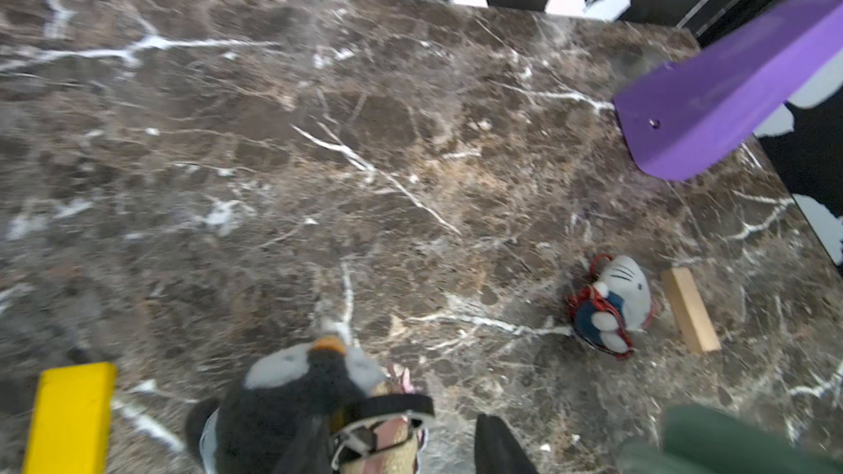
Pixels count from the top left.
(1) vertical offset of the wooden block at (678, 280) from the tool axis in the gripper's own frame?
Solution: down 11.2 centimeters
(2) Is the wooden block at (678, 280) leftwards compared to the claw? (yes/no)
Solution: no
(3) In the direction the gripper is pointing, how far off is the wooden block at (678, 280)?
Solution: around 22.9 centimeters
